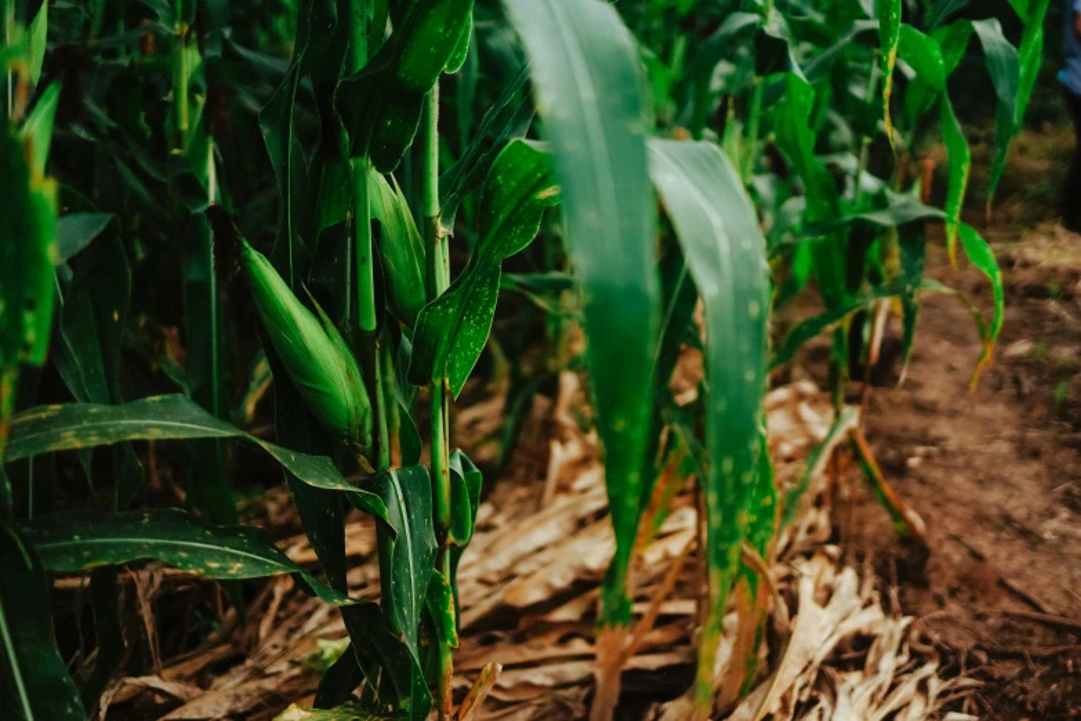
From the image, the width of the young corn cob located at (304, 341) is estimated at 5.6 centimetres.
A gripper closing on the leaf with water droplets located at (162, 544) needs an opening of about 4.8 centimetres.
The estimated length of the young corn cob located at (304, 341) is 25.9 centimetres.
